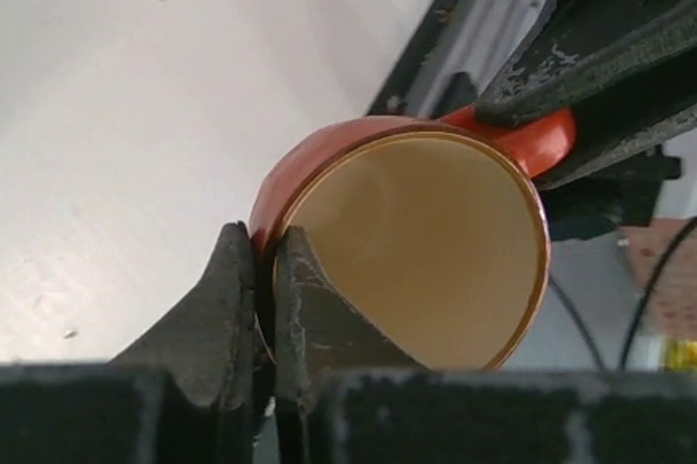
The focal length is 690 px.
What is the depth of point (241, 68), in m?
0.355
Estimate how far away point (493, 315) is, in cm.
15.2
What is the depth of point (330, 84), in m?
0.413
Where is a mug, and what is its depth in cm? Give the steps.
Pixel: (407, 193)
Edges: (249, 227), (549, 242)
Size in the image = sqrt((549 - 249)^2 + (242 - 227)^2) = 300 px
Real size ≈ 6.4 cm
Distance = focal length * real size / size in the image = 690 * 6.4 / 300 = 14.7 cm
